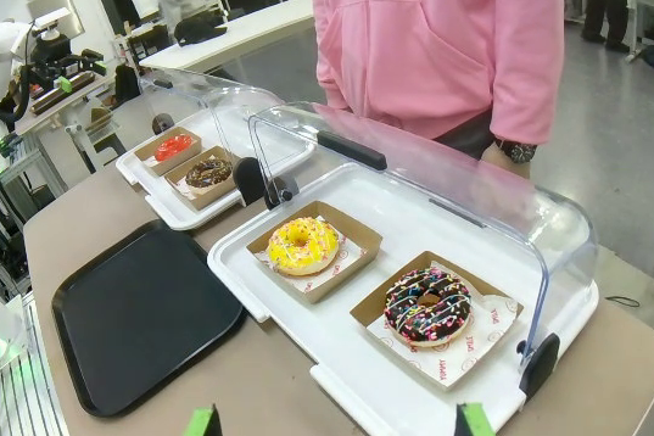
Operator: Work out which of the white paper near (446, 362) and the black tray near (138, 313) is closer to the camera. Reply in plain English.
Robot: Closer: the white paper
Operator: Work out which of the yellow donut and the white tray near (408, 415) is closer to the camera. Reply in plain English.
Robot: Closer: the white tray
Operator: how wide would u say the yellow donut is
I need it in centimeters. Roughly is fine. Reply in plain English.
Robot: Close to 9 centimeters.
